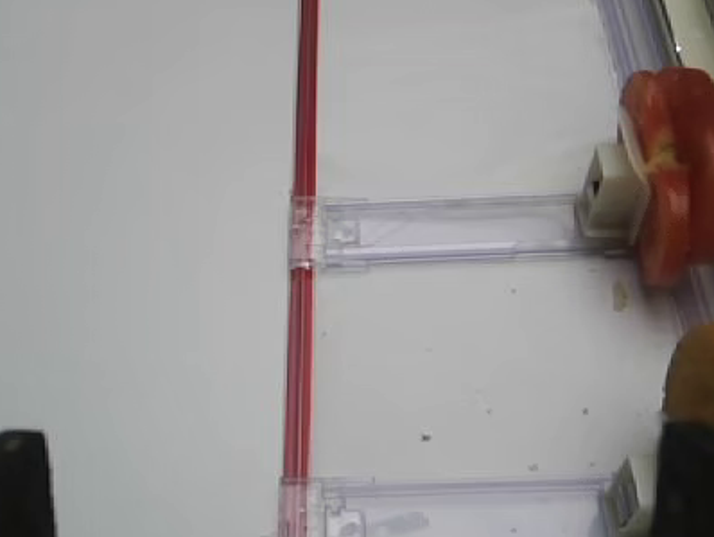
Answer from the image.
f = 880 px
Question: Using depth, how far is pixel (596, 453) from pixel (156, 376), in cm? A rough figure will do.
Answer: 16 centimeters.

Question: Check whether the distance from the camera to pixel (325, 85) exceeds 79 centimeters. (Y/N)
Answer: N.

Question: What is the true 3D distance from pixel (325, 85) to pixel (18, 415), in cm? A rough figure will do.
Answer: 19 centimeters.

Question: Give me the range from the camera to pixel (216, 191). Measure in cm. A rough figure will do.
Answer: 37 centimeters.

Question: I'd like the distance from the camera to pixel (596, 453). Measure in cm. A rough figure will do.
Answer: 31 centimeters.

Question: what depth is pixel (18, 415) at
Measure in cm. A rough figure will do.
Answer: 32 centimeters.

